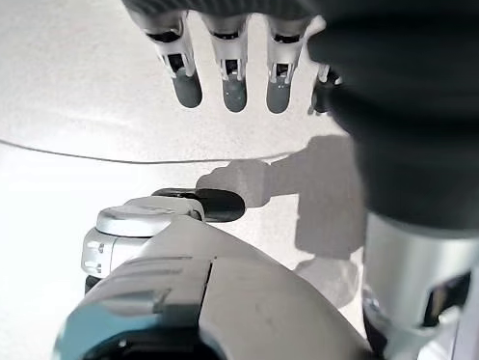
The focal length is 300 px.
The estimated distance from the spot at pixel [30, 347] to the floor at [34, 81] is 532 mm.
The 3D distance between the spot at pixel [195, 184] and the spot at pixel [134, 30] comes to 345 mm.
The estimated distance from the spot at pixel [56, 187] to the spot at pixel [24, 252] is 142 mm.
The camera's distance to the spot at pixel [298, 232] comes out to 710 mm.
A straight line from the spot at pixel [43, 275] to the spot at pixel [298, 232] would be 555 mm long.
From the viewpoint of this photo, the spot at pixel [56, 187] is 626 mm away.
